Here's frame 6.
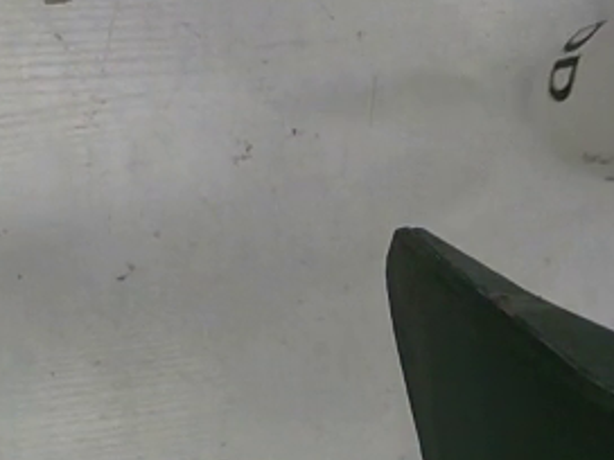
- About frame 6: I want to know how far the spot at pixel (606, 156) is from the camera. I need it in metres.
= 0.363
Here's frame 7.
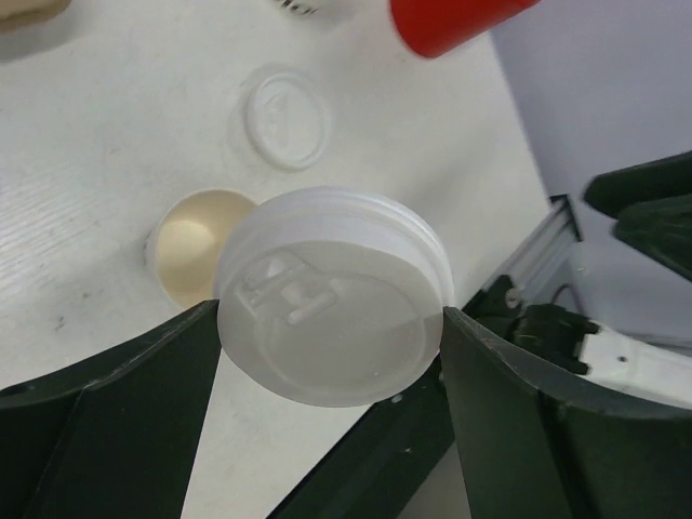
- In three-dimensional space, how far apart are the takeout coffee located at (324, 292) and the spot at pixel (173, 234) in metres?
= 0.270
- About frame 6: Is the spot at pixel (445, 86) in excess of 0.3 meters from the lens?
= Yep
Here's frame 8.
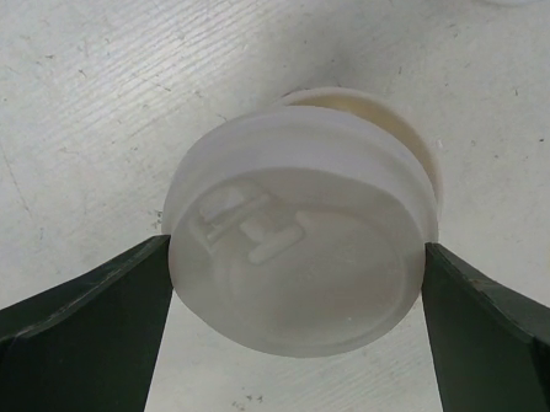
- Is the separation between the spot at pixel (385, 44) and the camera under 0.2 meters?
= Nope
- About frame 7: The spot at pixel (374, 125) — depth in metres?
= 0.484
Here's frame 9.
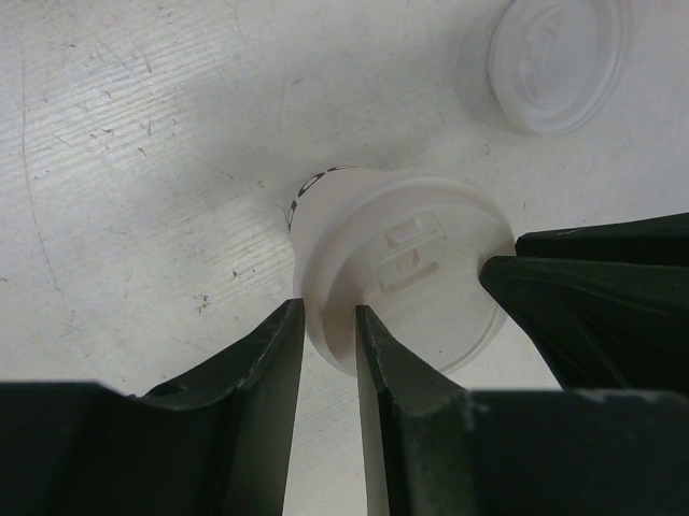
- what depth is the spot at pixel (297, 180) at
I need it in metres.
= 0.249
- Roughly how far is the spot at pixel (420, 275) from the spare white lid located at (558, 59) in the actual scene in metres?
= 0.196
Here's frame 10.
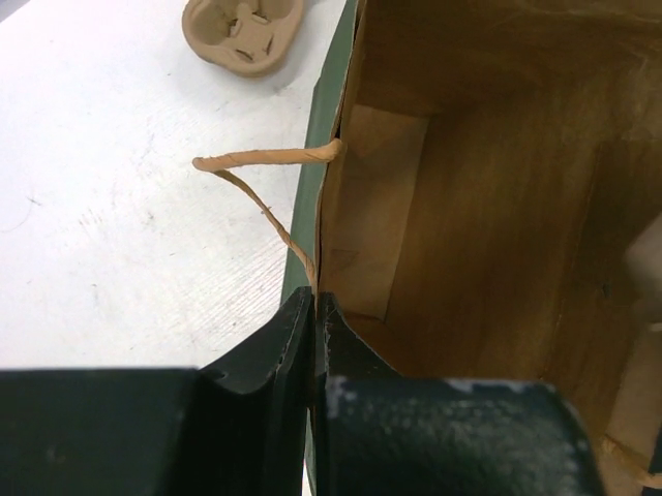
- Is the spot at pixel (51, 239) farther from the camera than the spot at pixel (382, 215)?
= Yep
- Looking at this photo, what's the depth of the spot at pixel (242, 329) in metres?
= 0.423
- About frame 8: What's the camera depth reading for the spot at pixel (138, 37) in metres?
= 0.266
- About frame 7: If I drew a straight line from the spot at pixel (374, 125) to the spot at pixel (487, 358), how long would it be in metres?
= 0.427
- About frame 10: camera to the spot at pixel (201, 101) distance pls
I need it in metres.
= 0.435
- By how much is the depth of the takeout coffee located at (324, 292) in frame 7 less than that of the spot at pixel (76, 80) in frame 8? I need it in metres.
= 0.139
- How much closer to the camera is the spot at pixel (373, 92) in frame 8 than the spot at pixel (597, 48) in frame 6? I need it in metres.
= 0.079
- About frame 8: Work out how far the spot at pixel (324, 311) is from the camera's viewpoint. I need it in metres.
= 0.150
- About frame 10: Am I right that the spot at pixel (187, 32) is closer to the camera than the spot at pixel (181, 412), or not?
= Nope
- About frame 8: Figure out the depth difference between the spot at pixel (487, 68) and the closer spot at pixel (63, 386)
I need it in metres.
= 0.182
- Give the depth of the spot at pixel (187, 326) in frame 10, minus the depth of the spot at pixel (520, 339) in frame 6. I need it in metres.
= 0.326
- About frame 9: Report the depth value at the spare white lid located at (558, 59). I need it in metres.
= 0.255
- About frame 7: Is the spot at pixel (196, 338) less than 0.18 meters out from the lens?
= Yep
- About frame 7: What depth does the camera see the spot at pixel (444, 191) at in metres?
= 0.551
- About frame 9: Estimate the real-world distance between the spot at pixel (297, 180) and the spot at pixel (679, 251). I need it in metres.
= 0.185
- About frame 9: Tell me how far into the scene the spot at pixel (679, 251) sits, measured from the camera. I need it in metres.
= 0.112
